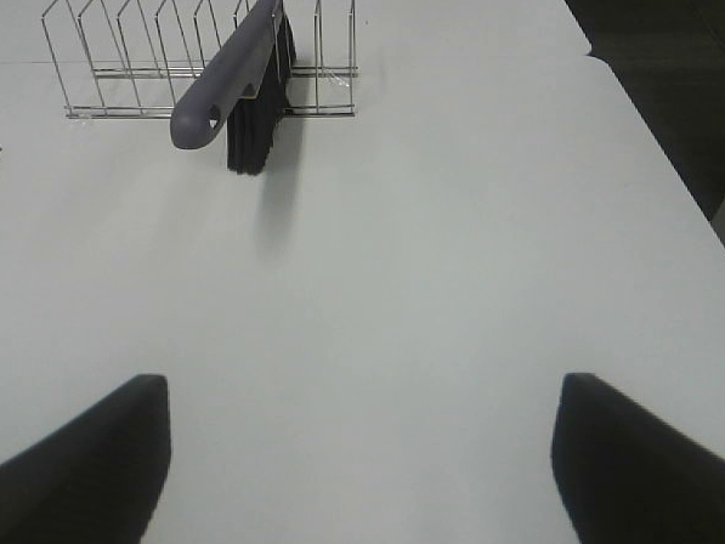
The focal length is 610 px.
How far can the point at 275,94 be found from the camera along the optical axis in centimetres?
60.5

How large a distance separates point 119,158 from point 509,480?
45.2 centimetres

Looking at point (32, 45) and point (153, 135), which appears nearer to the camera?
point (153, 135)

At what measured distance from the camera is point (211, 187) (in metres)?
0.555

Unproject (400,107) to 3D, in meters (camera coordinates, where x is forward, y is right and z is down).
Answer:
(0.646, 0.040, -0.176)

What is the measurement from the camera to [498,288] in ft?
1.544

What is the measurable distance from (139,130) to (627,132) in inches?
19.38

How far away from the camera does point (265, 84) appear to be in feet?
1.867

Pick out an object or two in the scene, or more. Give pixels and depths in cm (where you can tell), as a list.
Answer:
- wire rack [156, 61]
- brush [236, 74]: 42.6 cm

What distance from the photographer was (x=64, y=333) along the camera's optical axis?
1.452ft

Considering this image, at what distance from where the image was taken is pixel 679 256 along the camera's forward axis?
0.494m

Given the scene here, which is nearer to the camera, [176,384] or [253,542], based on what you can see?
[253,542]

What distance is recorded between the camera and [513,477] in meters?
0.366

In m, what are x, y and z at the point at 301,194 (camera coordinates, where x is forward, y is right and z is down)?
(0.549, -0.055, -0.070)

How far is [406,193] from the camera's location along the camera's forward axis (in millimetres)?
550

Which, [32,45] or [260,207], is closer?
[260,207]

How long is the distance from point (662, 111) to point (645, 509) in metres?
2.416

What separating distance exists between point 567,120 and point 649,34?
235.0cm
